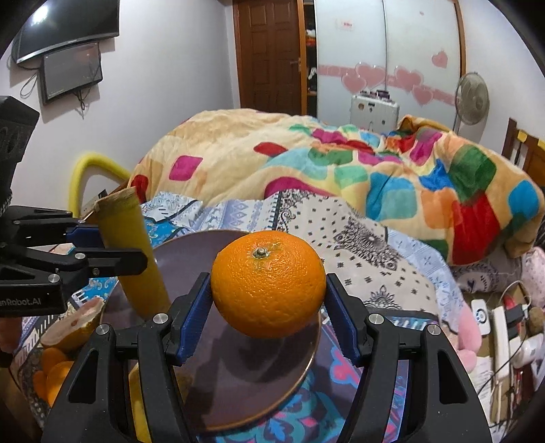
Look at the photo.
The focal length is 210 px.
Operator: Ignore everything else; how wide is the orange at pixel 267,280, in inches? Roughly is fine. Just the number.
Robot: 2
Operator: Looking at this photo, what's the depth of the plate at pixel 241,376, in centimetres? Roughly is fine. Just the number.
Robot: 12
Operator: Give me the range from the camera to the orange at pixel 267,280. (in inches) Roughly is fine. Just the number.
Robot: 4
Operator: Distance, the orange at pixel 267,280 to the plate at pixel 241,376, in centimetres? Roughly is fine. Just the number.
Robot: 9
